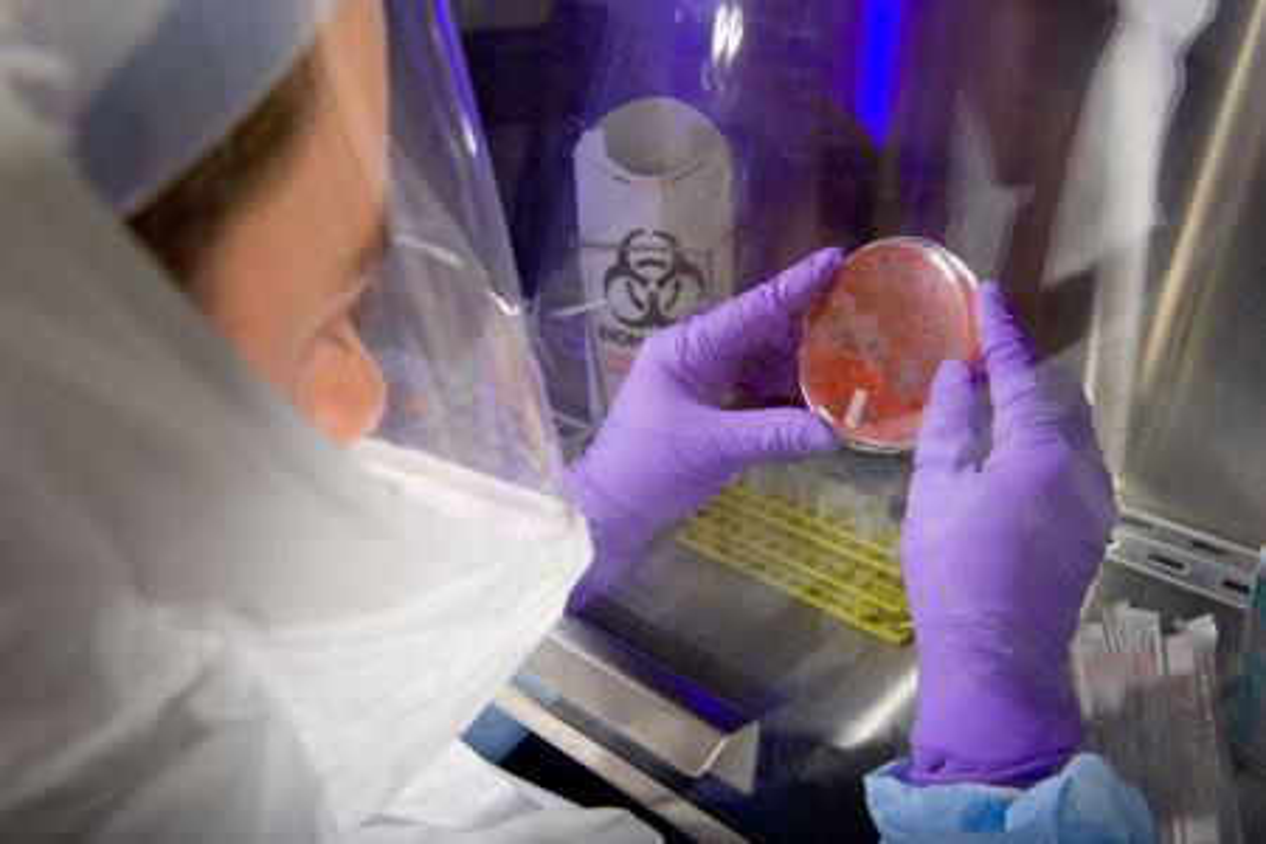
**Question:** So which is further, pixel (504, 122) or the purple nitrile glove at (1002, 561)? Reply in plain English.
**Answer:** Looking at pixel (504, 122) and the purple nitrile glove at (1002, 561), the one further back is pixel (504, 122).

**Question:** the depth at the petri dish lid at (884, 339) (cm)? A rough figure will do. Reply in plain English.
**Answer:** The estimated depth of the petri dish lid at (884, 339) from the camera is 76 cm.

**Question:** Depth to pixel (128, 136), please. [cm] A rough figure will do. Reply in plain English.
**Answer:** From where the picture was taken, pixel (128, 136) is about 48 cm away.

**Question:** Estimate the distance between the camera and pixel (910, 386). [cm] A rough figure will do. Reply in plain English.
**Answer:** The range from the camera to pixel (910, 386) is 76 cm.

**Question:** How far into the scene is pixel (7, 60), counting from the camera (cm)? A rough figure will do. Reply in plain English.
**Answer:** The depth at pixel (7, 60) is 47 cm.

**Question:** distance between the petri dish lid at (884, 339) and the purple nitrile glove at (1002, 561) (cm)? A rough figure will do. Reply in plain English.
**Answer:** From the petri dish lid at (884, 339) to the purple nitrile glove at (1002, 561) it is 11 cm.

**Question:** dist pixel (7, 60) to pixel (128, 136) (cm)? A rough figure will do. Reply in plain English.
**Answer:** The Euclidean distance from pixel (7, 60) to pixel (128, 136) measures 4 cm.

